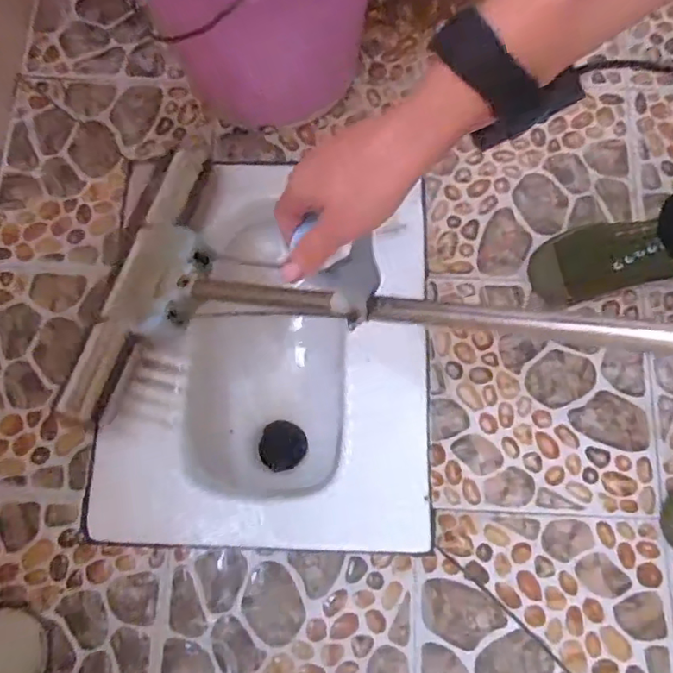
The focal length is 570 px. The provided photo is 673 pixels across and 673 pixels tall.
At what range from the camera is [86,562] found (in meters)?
0.69

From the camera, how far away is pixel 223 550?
0.69 meters

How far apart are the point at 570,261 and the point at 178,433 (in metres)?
0.56

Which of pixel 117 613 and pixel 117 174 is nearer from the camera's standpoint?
pixel 117 613

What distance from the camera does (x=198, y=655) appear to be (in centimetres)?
66.5

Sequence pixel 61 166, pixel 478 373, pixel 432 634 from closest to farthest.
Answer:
1. pixel 432 634
2. pixel 478 373
3. pixel 61 166

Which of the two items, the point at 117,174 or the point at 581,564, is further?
the point at 117,174

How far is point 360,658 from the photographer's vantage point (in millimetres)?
657

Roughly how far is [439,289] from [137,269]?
403 millimetres

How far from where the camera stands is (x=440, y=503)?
708mm

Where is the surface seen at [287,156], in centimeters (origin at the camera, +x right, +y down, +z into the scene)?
(-7.1, -26.3, 82.6)

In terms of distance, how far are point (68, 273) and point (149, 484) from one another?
31.8cm

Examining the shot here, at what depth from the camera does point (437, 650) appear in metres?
0.66

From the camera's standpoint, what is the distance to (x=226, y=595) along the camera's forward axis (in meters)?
0.68

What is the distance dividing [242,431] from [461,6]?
76.4 centimetres

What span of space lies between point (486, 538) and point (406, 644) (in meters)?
0.15

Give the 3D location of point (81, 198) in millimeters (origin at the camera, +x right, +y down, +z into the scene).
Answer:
(-367, -199, 814)

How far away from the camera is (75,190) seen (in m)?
0.82

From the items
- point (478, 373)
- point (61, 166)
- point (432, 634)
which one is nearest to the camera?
point (432, 634)

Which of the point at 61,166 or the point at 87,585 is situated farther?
the point at 61,166

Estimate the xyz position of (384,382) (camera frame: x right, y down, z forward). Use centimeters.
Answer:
(6.3, 6.1, 74.7)

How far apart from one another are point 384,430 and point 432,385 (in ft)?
0.29

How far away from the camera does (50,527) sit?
700 millimetres
